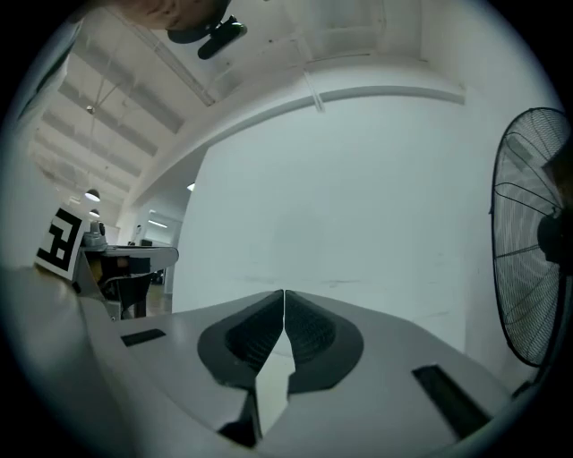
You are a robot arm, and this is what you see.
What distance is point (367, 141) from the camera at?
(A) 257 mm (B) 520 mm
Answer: (B)
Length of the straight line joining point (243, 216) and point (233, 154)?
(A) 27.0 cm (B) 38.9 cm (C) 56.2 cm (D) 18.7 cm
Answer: (C)
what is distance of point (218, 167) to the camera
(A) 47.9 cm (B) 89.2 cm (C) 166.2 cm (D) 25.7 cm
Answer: (B)
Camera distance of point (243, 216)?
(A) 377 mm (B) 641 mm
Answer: (B)
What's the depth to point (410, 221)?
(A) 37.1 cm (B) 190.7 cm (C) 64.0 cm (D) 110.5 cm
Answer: (A)
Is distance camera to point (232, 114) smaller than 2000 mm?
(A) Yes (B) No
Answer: (A)
